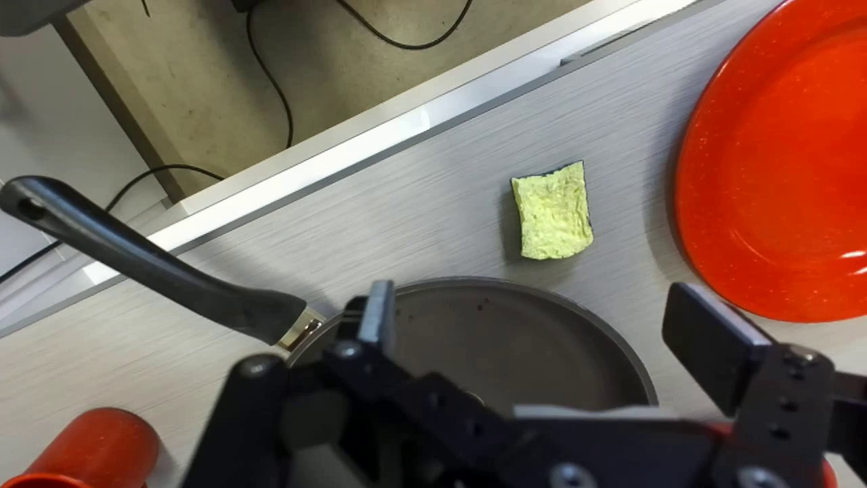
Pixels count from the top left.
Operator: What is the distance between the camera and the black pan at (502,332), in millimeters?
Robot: approx. 412 mm
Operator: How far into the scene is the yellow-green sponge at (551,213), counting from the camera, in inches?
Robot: approx. 14.3 in
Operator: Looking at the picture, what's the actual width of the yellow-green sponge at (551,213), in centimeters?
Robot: approx. 5.0 cm
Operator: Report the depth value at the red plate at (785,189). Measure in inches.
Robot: approx. 14.6 in
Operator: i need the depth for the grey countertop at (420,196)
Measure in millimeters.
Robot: approx. 371 mm
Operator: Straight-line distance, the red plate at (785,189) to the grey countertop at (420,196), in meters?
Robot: approx. 0.272 m
